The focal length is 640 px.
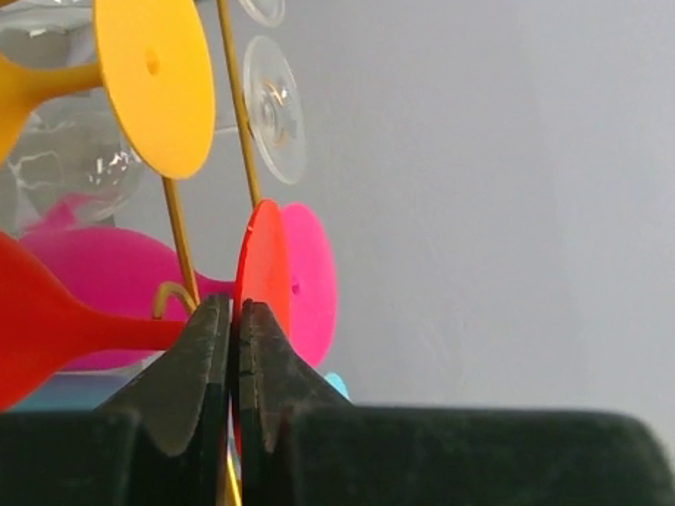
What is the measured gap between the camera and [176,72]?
0.676 ft

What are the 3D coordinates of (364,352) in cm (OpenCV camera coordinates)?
(2.9, 11.7, 76.3)

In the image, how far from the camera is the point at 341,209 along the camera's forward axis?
74.4cm

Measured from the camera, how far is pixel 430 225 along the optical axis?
0.729 meters

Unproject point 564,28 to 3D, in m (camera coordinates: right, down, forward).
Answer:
(0.228, -0.230, 0.679)

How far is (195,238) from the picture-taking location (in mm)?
777

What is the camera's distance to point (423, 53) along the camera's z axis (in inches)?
27.75

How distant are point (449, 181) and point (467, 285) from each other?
0.117m

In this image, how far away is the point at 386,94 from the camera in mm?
718

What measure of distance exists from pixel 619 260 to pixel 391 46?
329 mm

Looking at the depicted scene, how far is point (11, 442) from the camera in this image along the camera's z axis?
0.103 feet

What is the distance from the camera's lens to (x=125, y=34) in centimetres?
18.0

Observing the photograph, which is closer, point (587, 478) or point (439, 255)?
point (587, 478)

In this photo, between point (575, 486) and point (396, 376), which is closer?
point (575, 486)

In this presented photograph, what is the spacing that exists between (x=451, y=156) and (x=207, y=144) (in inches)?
20.87

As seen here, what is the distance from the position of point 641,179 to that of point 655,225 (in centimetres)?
4.8

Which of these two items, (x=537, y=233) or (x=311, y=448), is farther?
(x=537, y=233)

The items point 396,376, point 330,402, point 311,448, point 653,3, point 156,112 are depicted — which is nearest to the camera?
point 311,448

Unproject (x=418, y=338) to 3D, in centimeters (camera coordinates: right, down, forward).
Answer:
(8.9, 9.6, 74.8)

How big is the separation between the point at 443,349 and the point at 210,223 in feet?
1.021

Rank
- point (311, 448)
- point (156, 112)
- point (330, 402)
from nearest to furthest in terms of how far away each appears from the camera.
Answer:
1. point (311, 448)
2. point (330, 402)
3. point (156, 112)

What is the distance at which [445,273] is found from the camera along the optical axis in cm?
73.4

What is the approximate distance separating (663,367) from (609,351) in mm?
52
